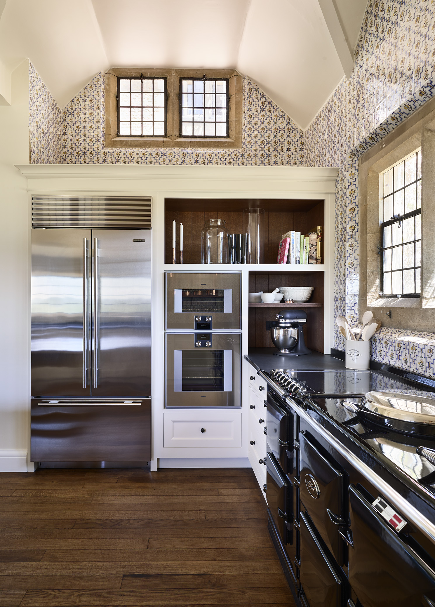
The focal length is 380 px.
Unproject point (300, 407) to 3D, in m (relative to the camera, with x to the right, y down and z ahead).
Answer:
(0.32, 0.40, 1.45)

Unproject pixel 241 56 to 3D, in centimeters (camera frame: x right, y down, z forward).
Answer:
(21, -214, 328)

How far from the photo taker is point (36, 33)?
2.72 metres

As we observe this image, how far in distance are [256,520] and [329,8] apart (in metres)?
3.03

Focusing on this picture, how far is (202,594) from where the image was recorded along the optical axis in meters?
1.66

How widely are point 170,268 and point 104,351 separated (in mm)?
793

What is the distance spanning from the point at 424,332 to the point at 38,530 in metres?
2.34

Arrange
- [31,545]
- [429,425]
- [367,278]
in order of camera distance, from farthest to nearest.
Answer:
[367,278] → [31,545] → [429,425]

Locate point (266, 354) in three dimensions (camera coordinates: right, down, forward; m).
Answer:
(0.37, 0.39, 2.88)

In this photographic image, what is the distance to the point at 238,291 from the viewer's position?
2.88 metres

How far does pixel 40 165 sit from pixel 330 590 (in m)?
2.97

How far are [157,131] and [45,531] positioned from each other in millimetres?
3226

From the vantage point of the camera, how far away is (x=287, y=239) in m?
2.94

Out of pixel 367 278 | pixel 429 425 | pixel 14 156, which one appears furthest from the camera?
pixel 14 156

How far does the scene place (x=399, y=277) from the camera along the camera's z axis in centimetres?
218

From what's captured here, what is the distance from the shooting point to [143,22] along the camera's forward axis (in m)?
2.89

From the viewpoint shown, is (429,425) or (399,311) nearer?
(429,425)

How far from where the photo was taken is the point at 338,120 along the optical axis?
2658 mm

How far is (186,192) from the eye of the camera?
9.50 ft

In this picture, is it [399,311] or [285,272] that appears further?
[285,272]

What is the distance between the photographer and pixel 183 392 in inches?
112

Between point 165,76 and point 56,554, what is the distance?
12.3 ft

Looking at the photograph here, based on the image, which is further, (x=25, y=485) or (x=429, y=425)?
(x=25, y=485)
